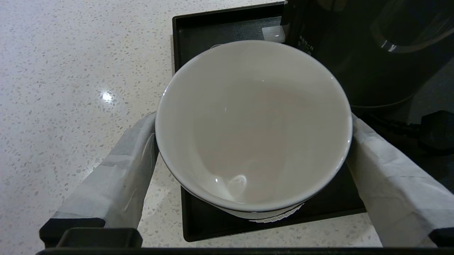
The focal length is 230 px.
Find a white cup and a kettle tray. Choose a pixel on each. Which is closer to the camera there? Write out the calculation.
White cup: pixel (253, 117), depth ≈ 14.4 cm
Kettle tray: pixel (212, 32), depth ≈ 28.1 cm
Comparison: 14.4 < 28.1
Closer to the camera: white cup
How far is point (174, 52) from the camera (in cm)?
25.6
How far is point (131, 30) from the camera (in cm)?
30.2
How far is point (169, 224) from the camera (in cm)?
18.7
